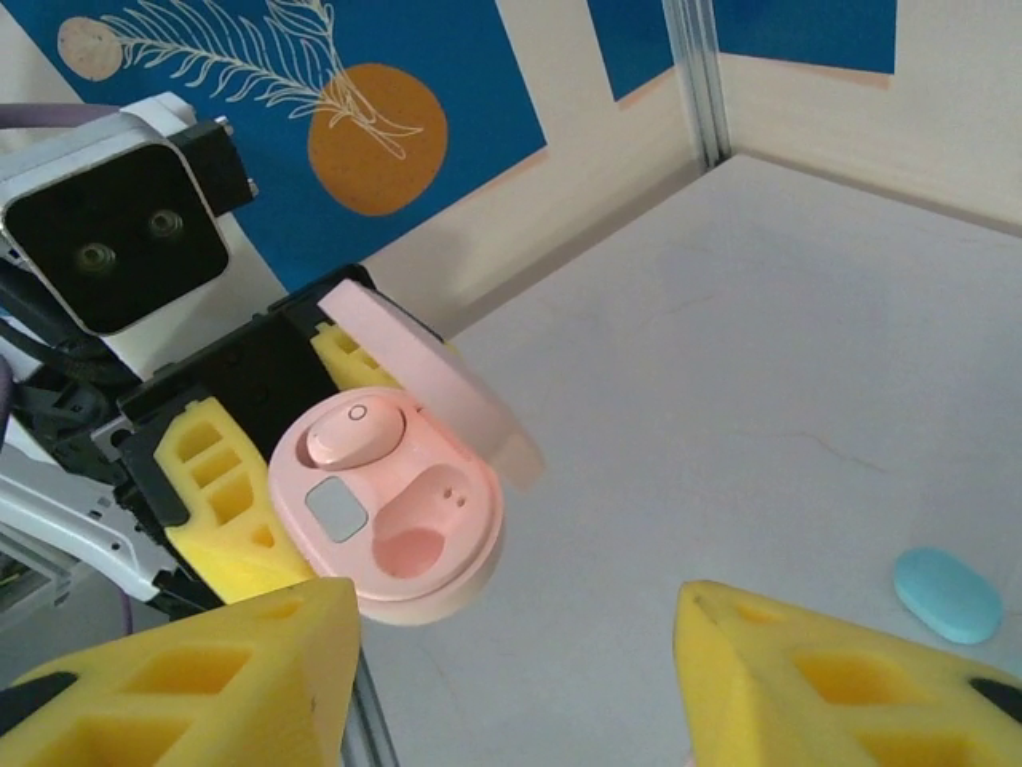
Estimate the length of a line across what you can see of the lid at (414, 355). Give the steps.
Actual size: about 5.4 cm
Opposite edges: (339, 283), (539, 474)
Apparent size = sqrt((539 - 339)^2 + (474 - 283)^2) = 277 px
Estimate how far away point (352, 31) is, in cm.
64.1
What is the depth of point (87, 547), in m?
0.436
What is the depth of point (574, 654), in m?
0.465
